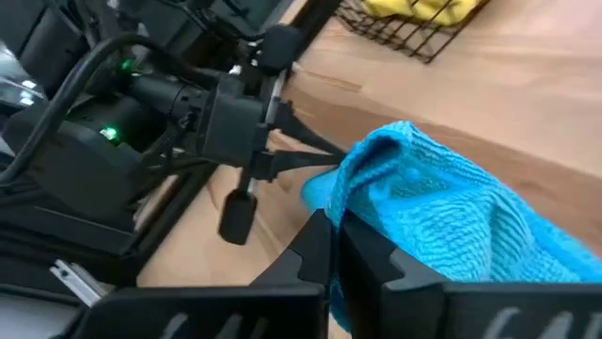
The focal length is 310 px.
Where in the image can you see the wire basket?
(400, 34)

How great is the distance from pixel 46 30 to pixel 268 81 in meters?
0.146

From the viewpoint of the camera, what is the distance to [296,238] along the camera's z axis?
0.265ft

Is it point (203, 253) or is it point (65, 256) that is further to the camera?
point (65, 256)

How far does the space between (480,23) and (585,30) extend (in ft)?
0.267

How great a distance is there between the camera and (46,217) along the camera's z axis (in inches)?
16.43

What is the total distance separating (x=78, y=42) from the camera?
0.652ft

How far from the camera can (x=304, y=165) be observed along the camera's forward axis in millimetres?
272

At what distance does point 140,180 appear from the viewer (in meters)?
0.194

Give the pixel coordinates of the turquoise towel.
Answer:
[442, 226]

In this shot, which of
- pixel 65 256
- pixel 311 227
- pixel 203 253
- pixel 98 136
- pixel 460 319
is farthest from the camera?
pixel 65 256

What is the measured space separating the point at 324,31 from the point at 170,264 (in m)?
0.411

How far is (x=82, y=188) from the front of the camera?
0.620 feet

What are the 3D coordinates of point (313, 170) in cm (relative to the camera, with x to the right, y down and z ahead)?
(0.9, 0.0, 32.4)

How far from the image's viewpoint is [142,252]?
47.9 cm

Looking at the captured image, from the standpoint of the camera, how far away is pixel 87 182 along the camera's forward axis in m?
0.186

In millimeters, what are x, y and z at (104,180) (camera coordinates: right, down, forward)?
(-123, 6, 186)

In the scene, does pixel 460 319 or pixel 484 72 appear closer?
pixel 460 319

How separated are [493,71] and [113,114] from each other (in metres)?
0.273
